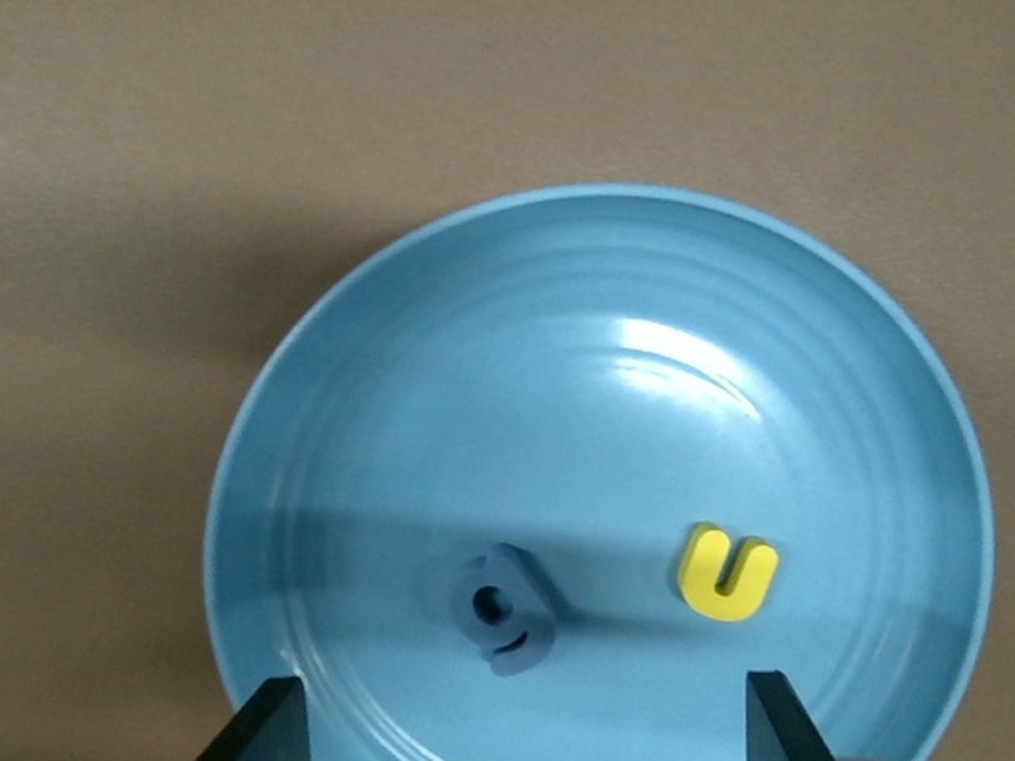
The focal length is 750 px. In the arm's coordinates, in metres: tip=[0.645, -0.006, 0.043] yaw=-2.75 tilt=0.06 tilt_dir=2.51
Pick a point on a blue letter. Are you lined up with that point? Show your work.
Blue letter: pixel (500, 610)
Going straight down, the gripper lands at: (531, 613)
Error right in the image ~ -0.008 m
Error up in the image ~ 0.000 m
Image right, in the arm's axes = (cos(yaw), sin(yaw)) = (cos(-2.75), sin(-2.75)) = (-0.924, -0.382)
Image up, in the arm's axes = (-sin(yaw), cos(yaw)) = (0.382, -0.924)
Move = error right * image right + error up * image up = -0.008 * (-0.924, -0.382) + 0.000 * (0.382, -0.924) = (0.007, 0.003) m
Goal = tip + move = (0.645, -0.006) + (0.007, 0.003) = (0.652, -0.003) m
Distance to move = sqrt(0.007**2 + 0.003**2) = 0.008 m
Lined up (within 0.02 m)? 0.008 < 0.02, so yes
